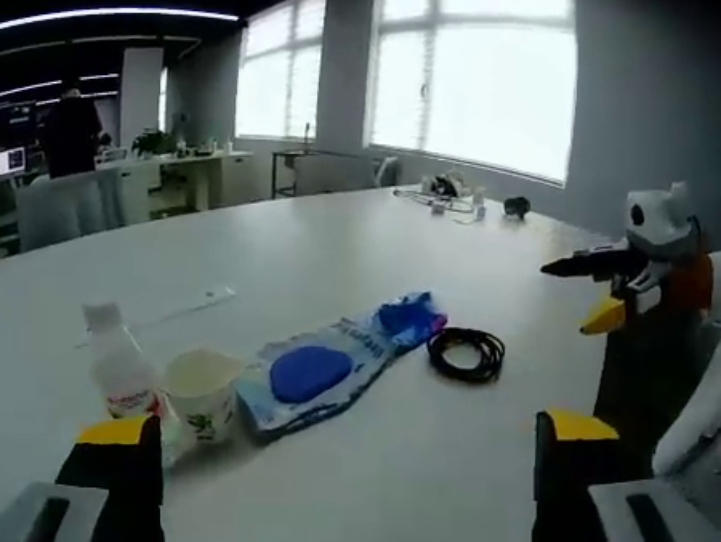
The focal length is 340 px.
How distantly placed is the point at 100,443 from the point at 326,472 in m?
0.260

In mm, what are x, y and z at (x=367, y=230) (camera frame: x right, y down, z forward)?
(22, -122, 1002)

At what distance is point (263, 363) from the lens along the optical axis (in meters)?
0.397

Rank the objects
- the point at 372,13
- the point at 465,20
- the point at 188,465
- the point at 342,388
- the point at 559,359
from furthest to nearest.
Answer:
the point at 372,13, the point at 465,20, the point at 559,359, the point at 342,388, the point at 188,465

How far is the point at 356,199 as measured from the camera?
1414 mm

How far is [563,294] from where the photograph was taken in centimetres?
70.2

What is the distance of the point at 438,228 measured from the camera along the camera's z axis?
1.105 meters

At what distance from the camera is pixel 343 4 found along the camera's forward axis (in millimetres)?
2542

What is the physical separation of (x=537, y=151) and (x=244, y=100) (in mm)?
3802

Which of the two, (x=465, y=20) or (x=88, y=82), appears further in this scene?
(x=88, y=82)

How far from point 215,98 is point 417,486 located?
5.636 m

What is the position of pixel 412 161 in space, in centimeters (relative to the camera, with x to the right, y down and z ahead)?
(42.4, -88.4, 260.4)

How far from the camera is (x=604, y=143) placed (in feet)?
5.144

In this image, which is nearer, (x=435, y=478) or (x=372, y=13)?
(x=435, y=478)

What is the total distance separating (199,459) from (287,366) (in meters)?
0.163

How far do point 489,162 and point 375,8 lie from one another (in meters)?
1.761

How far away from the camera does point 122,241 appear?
0.757 metres

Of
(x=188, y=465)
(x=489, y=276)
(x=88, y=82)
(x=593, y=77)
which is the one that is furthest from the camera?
(x=88, y=82)

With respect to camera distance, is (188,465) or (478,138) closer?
(188,465)

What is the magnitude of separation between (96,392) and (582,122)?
7.968 ft

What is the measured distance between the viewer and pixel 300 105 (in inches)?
132.06

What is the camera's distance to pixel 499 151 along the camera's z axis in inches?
84.39

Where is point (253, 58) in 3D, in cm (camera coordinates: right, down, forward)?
(-140.1, -284.2, 370.5)
